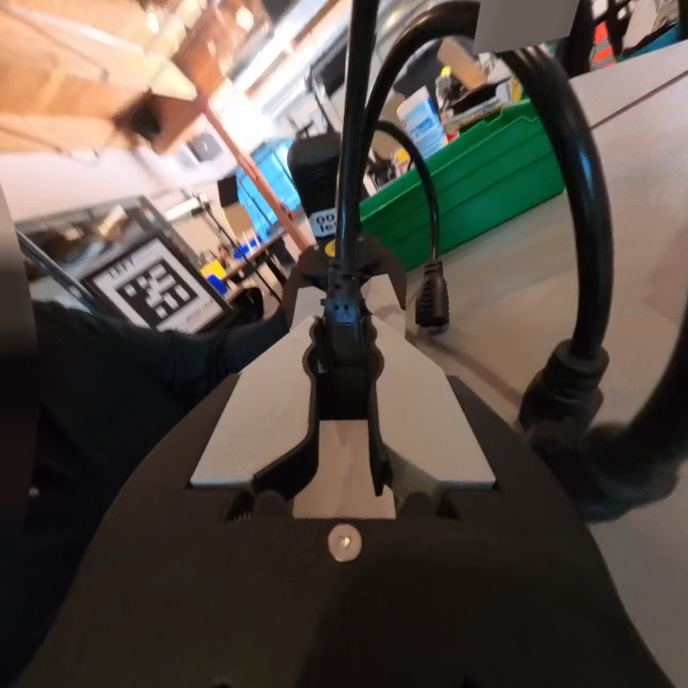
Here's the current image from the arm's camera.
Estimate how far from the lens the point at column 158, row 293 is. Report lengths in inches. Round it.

About 32 inches.

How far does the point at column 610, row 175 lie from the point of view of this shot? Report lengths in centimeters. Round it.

About 32 centimeters.

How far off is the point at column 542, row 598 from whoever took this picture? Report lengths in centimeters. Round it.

About 4 centimeters.

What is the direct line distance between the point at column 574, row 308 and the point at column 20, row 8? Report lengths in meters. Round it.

About 4.51 meters.

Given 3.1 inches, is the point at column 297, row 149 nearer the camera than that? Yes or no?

No.

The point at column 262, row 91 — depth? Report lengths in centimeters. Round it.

About 469 centimeters.

